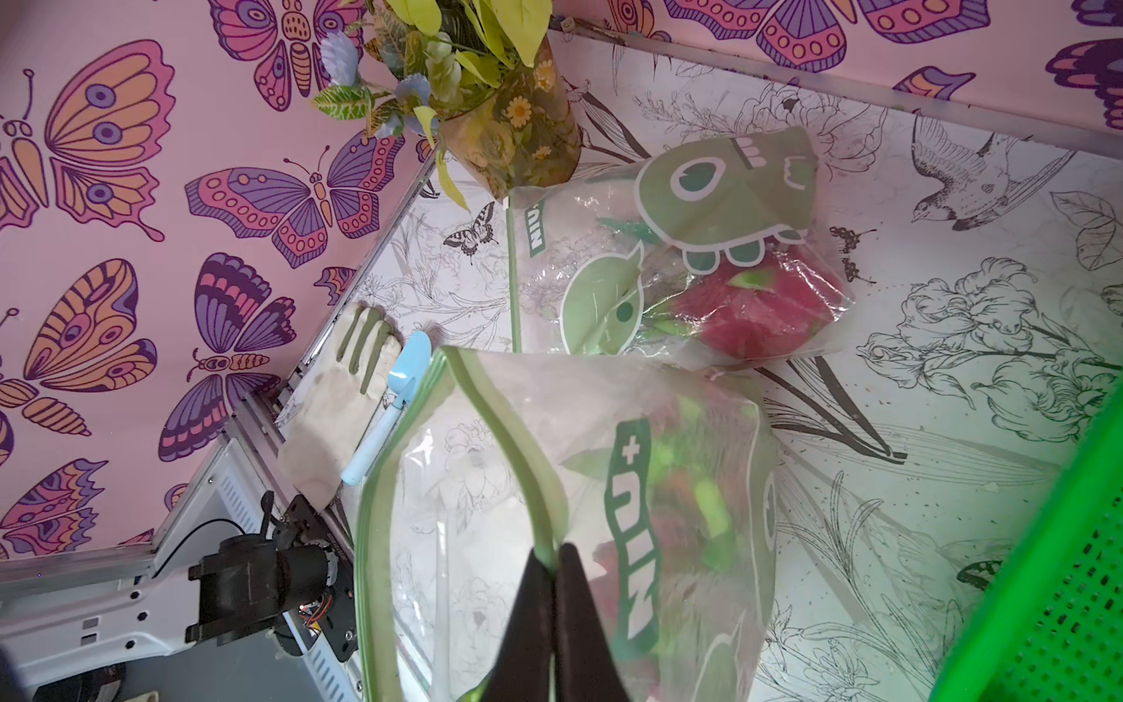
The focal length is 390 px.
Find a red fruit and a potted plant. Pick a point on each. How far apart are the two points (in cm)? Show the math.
Red fruit: pixel (758, 310), depth ≈ 30.7 cm
Potted plant: pixel (477, 93), depth ≈ 39.4 cm
Gap across the image ≈ 31.5 cm
Depth gap = 39.4 - 30.7 = 8.7 cm
Total distance = √(gap across the image² + depth gap²) = √(31.5² + 8.7²) = 32.7 cm
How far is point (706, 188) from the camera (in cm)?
32.1
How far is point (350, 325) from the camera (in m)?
0.580
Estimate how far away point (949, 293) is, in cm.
33.3
